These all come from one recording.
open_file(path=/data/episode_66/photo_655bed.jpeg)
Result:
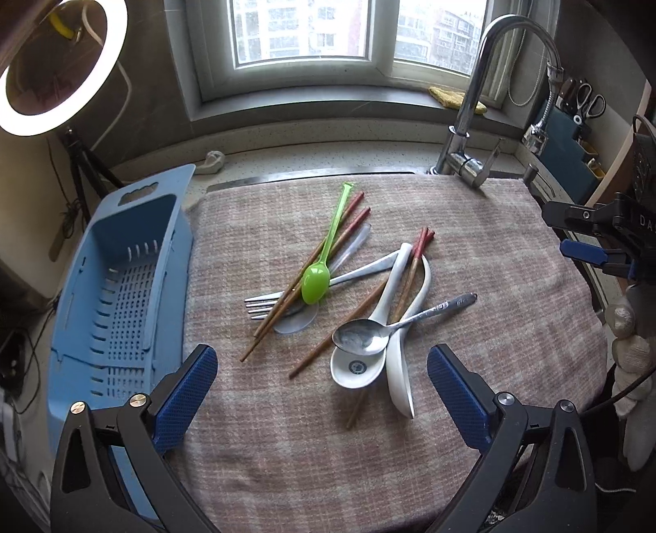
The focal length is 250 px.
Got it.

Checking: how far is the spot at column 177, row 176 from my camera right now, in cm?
26.3cm from the camera.
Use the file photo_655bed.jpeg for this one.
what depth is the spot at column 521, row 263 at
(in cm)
25.6cm, roughly.
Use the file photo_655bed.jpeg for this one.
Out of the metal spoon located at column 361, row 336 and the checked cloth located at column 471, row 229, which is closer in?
It's the metal spoon.
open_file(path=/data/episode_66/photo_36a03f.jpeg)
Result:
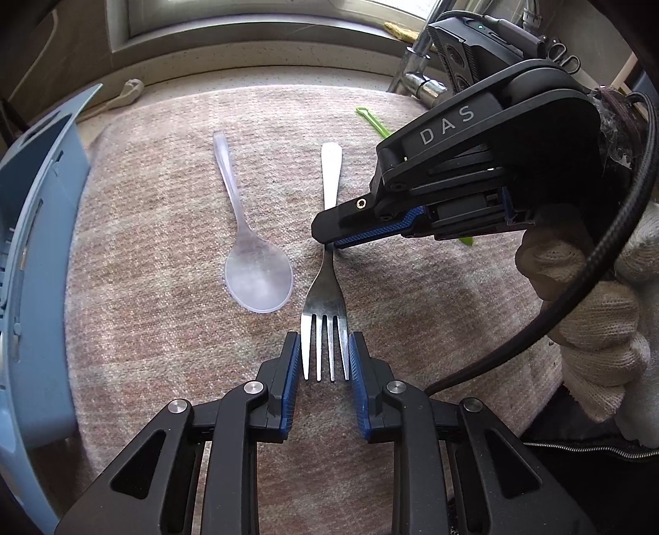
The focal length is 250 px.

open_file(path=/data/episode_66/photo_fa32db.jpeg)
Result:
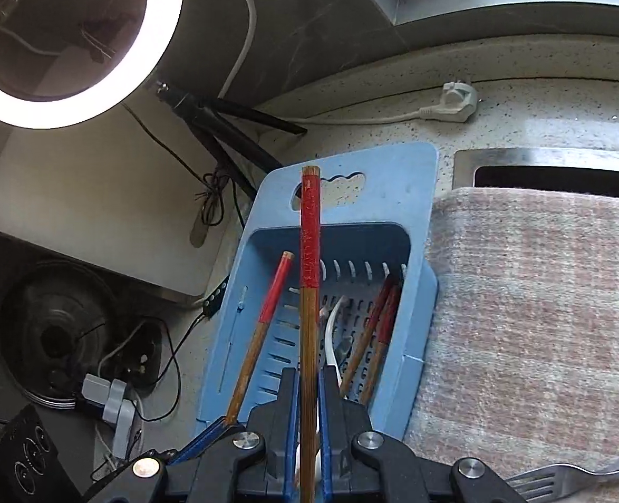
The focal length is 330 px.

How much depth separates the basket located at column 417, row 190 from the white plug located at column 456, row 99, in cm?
Around 7.4cm deeper.
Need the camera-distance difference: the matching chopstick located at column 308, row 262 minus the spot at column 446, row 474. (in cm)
Around 6.0cm deeper.
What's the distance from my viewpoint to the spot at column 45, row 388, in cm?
I'd estimate 44.6cm.
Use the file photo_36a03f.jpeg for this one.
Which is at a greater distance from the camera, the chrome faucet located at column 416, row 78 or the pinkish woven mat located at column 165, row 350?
My answer is the chrome faucet.
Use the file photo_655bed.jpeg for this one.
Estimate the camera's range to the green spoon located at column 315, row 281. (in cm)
That's 22.5cm.
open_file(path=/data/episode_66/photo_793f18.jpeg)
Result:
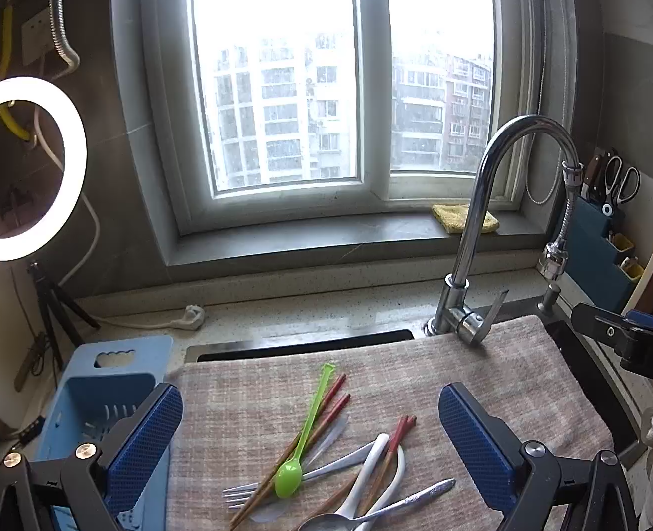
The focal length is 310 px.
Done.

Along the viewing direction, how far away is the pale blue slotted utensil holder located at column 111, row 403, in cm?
31.2cm from the camera.
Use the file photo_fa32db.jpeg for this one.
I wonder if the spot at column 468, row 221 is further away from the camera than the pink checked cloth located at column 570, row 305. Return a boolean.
true
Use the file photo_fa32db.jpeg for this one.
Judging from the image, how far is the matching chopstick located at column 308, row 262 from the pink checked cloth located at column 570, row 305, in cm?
Somewhere around 16.2cm.
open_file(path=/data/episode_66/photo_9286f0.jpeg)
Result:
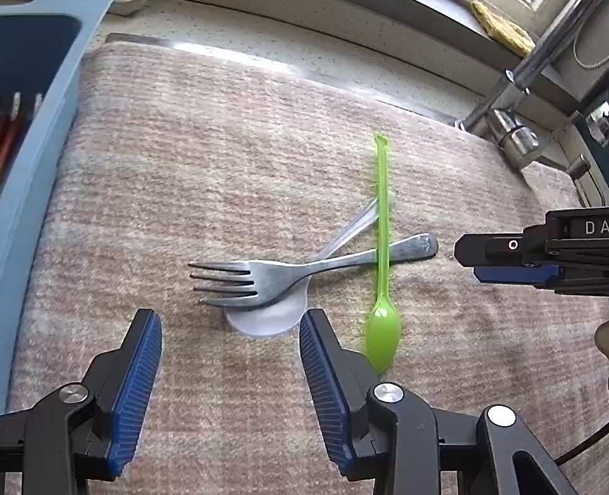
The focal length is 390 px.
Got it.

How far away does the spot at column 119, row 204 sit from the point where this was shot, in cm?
Looks like 18.6cm.
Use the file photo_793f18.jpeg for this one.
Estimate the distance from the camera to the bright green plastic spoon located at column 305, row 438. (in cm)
I'd say 28.1cm.
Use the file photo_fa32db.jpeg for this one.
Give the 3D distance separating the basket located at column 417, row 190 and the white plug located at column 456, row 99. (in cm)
roughly 15.0cm
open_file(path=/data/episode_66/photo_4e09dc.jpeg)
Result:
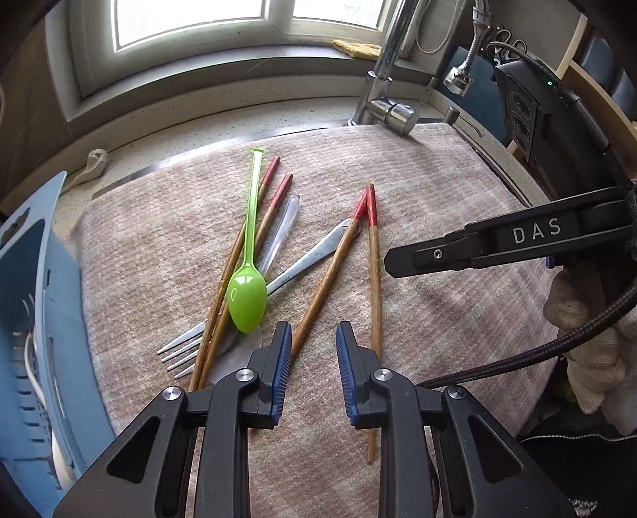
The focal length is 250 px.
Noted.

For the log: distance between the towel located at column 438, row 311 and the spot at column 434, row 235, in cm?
7.6cm
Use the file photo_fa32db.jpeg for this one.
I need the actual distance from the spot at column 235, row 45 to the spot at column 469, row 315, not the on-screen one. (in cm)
Roughly 35.1cm.
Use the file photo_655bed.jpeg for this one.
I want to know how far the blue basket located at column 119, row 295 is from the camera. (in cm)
It's 26.0cm away.
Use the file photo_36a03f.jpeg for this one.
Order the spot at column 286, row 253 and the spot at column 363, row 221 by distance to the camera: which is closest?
The spot at column 363, row 221, by the look of it.
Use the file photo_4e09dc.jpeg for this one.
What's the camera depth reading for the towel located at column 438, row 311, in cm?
It's about 17.4cm away.
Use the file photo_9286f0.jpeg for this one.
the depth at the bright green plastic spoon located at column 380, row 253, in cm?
Approximately 23.7cm.
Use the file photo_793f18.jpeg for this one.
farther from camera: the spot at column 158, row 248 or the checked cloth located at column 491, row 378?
The spot at column 158, row 248 is deeper.
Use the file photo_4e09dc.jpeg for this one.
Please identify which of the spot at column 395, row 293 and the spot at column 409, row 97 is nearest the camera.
That's the spot at column 395, row 293.
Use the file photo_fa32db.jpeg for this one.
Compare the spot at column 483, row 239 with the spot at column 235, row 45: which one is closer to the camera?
I'd say the spot at column 483, row 239.
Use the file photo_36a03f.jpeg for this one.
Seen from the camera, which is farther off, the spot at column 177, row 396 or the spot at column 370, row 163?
It would be the spot at column 370, row 163.
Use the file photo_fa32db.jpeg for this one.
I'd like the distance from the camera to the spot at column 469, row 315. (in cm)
Roughly 19.1cm.
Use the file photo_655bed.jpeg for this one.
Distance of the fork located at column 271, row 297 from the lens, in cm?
Looks like 23.0cm.
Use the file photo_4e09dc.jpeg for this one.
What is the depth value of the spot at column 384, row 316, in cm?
It's about 16.8cm away.
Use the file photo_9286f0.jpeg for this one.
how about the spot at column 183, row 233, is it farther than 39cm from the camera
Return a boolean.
false
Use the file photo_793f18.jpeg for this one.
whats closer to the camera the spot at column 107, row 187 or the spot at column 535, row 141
The spot at column 107, row 187, it seems.
